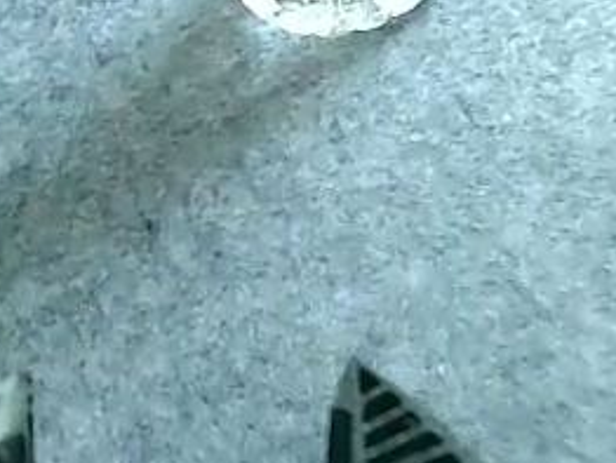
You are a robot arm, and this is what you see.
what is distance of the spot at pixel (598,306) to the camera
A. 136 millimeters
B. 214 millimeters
B. 214 millimeters
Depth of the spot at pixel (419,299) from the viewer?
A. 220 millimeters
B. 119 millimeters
A. 220 millimeters
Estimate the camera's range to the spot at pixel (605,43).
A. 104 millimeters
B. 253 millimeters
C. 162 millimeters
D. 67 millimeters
B. 253 millimeters
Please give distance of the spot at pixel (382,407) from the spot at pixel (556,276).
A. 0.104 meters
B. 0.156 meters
A. 0.104 meters
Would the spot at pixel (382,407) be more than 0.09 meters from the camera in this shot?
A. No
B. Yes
B. Yes
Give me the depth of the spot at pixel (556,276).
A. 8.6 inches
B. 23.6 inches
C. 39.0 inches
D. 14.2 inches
A. 8.6 inches
